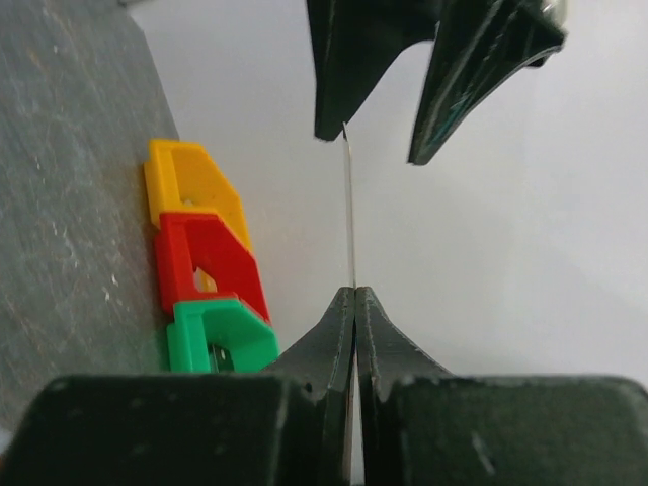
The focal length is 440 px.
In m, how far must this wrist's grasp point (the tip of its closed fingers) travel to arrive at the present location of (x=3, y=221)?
0.300

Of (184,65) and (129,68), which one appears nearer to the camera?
(129,68)

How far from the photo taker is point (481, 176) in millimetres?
753

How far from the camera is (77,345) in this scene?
1.153 feet

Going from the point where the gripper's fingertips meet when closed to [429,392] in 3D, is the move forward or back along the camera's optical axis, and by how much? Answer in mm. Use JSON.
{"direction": "back", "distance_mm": 118}

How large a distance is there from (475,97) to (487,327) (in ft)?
1.959

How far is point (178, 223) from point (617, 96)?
2.507 ft

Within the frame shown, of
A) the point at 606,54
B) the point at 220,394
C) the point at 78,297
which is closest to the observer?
the point at 220,394

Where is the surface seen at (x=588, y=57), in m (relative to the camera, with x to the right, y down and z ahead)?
(0.478, -0.336, 0.748)

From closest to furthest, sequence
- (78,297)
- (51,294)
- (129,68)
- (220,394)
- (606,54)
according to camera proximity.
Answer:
(220,394) < (51,294) < (78,297) < (129,68) < (606,54)

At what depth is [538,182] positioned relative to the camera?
74.1cm

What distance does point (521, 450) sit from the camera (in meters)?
0.028

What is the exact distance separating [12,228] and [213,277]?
337 millimetres

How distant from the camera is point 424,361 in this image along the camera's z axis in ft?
0.262

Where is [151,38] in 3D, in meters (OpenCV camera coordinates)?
(-0.321, -0.383, 0.846)

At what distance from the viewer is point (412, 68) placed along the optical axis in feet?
2.567

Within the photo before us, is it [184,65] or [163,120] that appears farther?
[184,65]

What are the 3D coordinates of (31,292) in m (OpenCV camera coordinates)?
(-0.207, 0.035, 0.328)

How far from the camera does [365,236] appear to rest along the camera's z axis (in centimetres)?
76.8

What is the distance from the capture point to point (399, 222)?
76.3 cm

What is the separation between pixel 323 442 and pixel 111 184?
516 millimetres

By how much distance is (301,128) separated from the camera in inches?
31.48

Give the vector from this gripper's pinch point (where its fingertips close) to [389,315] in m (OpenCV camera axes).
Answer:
(0.103, 0.107, 0.599)

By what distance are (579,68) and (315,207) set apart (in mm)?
538

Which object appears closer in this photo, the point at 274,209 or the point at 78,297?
the point at 78,297

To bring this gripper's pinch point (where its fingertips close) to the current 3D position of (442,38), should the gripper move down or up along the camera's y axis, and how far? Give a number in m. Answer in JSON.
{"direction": "up", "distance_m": 0.103}

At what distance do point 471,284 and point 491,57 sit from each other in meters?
0.580
